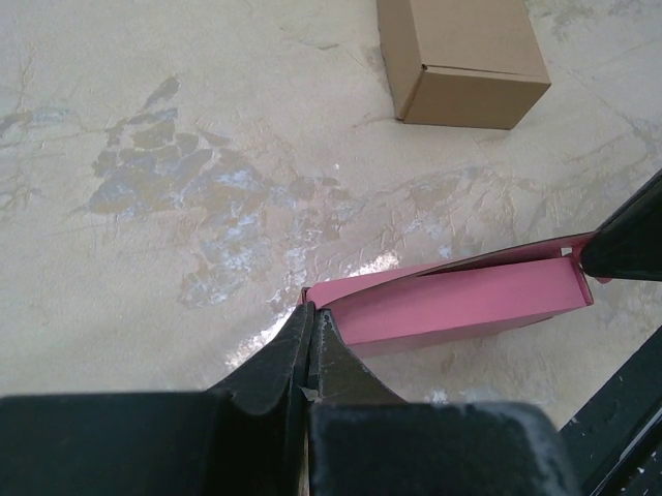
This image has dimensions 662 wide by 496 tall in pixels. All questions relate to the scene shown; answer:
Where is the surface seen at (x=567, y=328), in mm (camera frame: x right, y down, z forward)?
(149, 50, 259)

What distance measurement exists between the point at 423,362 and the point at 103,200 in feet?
0.712

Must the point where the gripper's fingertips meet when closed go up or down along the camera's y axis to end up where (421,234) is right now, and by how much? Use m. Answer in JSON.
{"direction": "up", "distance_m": 0.036}

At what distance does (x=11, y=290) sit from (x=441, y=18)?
31.7 centimetres

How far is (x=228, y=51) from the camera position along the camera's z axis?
308mm

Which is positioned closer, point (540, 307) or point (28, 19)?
point (540, 307)

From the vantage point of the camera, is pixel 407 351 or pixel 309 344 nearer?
pixel 309 344

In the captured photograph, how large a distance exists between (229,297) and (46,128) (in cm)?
16.8

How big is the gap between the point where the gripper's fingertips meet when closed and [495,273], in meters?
0.081

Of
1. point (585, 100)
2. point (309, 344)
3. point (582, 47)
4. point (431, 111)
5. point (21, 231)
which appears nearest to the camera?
point (309, 344)

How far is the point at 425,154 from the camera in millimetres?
296

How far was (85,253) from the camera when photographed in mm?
232

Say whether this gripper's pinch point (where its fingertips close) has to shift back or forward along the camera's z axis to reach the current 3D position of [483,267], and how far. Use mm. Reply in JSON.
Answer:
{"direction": "forward", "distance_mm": 26}

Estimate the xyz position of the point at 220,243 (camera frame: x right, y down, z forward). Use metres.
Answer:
(-0.072, -0.005, 0.247)

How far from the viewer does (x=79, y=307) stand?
220 millimetres

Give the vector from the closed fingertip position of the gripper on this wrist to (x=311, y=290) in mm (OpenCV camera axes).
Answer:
(-2, -9, 8)

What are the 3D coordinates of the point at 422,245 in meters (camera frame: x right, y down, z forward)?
(0.056, -0.004, 0.266)

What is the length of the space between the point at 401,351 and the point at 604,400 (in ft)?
0.437

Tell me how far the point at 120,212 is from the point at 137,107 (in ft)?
0.267

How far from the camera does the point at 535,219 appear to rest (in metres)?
0.288

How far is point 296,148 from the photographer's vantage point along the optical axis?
0.924 ft

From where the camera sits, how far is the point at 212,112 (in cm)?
28.3

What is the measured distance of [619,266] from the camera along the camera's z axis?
0.161 m

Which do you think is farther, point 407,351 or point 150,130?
point 150,130

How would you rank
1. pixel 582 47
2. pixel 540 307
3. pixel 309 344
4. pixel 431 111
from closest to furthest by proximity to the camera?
pixel 309 344 → pixel 540 307 → pixel 431 111 → pixel 582 47

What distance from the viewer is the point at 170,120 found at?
27.6 cm

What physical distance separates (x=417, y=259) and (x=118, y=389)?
0.612 ft
